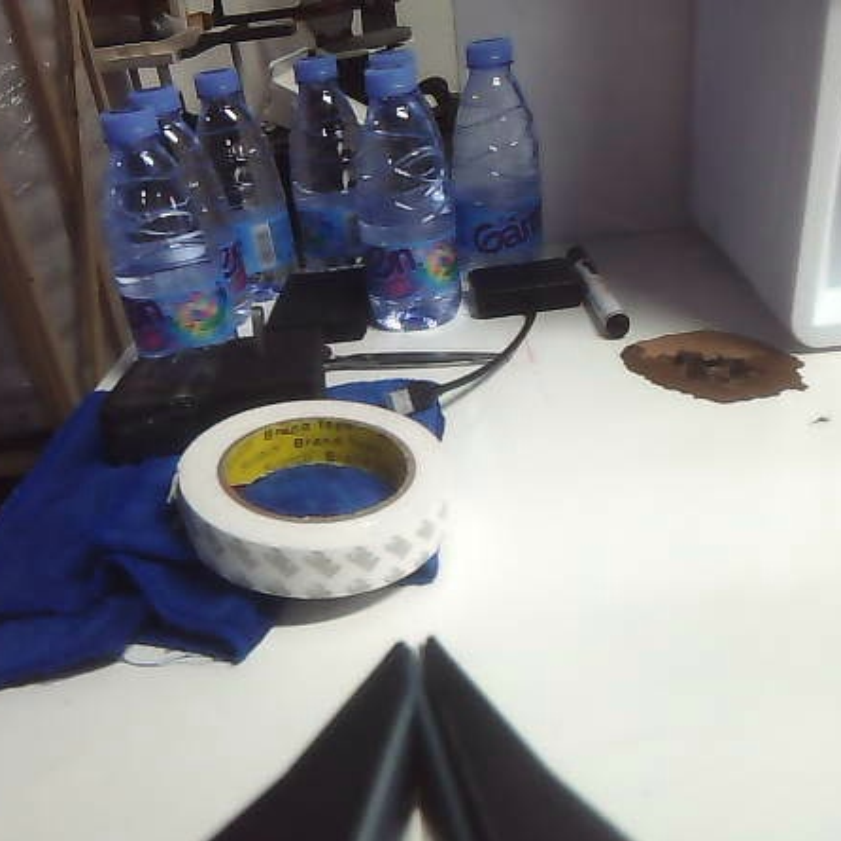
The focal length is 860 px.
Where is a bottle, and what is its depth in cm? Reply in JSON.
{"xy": [407, 216], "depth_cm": 55.6}
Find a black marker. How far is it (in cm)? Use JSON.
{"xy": [613, 320], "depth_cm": 54.3}
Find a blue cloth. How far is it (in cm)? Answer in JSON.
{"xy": [84, 567], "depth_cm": 37.2}
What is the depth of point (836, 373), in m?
0.471
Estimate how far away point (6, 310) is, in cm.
181.4
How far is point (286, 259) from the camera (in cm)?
66.9
